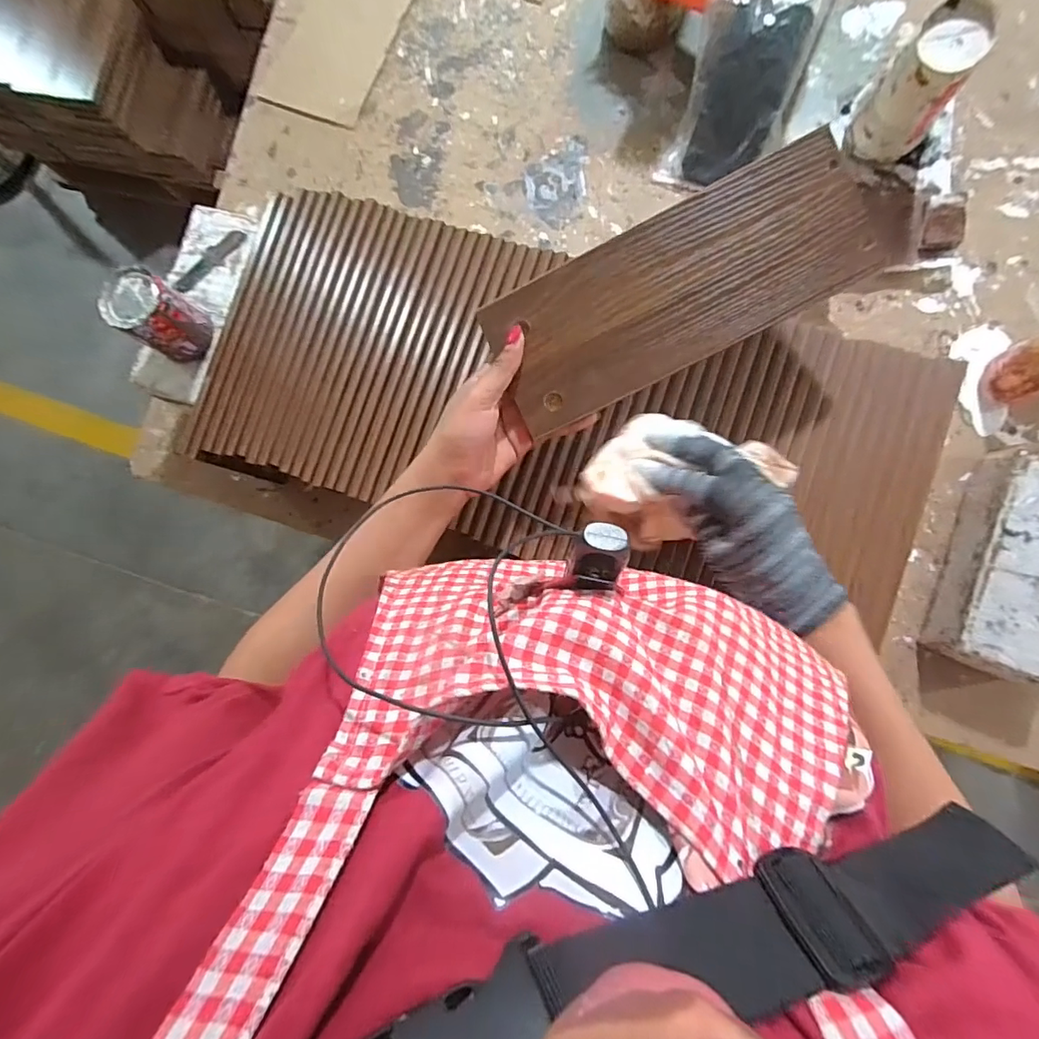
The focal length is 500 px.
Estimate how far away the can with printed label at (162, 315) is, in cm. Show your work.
Endpoints: (104, 286), (211, 343)
Actual span ≈ 12.4 cm
Span in pixels = sqrt((211 - 104)^2 + (343 - 286)^2) = 121 px
Distance = focal length * actual span / span in pixels = 500 * 12.4 / 121 = 51.2 cm
